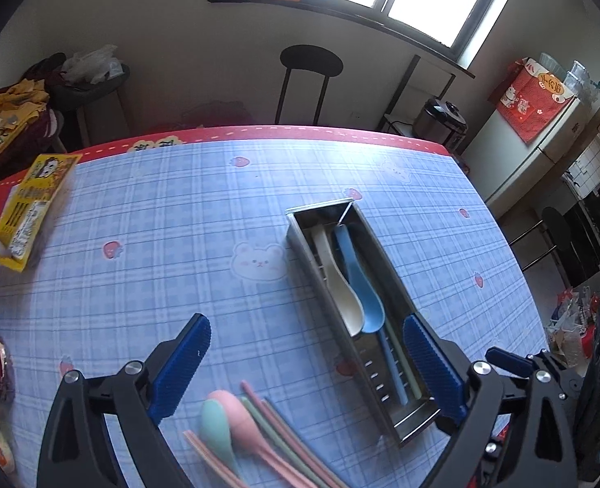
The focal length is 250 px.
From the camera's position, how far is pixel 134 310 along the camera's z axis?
22.1 centimetres

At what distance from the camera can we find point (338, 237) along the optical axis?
0.316 metres

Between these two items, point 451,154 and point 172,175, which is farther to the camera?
point 451,154

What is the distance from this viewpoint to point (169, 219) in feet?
0.944

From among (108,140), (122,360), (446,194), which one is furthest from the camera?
(108,140)

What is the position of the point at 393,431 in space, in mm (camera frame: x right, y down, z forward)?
(89, 181, 179)

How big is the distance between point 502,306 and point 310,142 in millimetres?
477

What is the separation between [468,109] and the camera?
1.343 meters

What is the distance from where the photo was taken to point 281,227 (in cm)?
32.1

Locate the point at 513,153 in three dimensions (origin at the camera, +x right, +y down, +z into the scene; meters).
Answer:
(1.414, -0.618, 1.132)

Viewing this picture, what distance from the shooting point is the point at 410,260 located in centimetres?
34.4

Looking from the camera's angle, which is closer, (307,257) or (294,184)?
(307,257)

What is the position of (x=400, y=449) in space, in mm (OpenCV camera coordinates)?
(114, 237, 199)

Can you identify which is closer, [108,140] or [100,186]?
[100,186]

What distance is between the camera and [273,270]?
28.8cm

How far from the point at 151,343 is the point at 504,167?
1954 mm

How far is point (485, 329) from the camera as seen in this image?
309 mm

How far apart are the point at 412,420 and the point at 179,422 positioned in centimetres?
24.7

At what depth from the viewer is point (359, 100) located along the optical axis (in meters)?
1.197

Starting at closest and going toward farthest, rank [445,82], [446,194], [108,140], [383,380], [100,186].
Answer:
[383,380]
[100,186]
[446,194]
[108,140]
[445,82]

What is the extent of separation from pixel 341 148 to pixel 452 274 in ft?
0.985

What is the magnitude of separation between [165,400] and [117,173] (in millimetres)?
373

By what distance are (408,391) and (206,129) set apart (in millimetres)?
503
